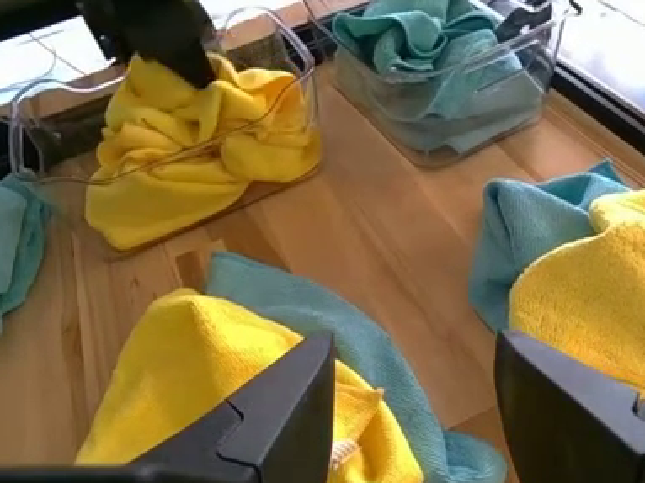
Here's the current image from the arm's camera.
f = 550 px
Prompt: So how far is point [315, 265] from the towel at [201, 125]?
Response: 15.6 cm

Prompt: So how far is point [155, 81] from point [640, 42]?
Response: 219.0 cm

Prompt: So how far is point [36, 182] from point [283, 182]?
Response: 24.9 cm

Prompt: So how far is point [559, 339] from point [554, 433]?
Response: 25.8 cm

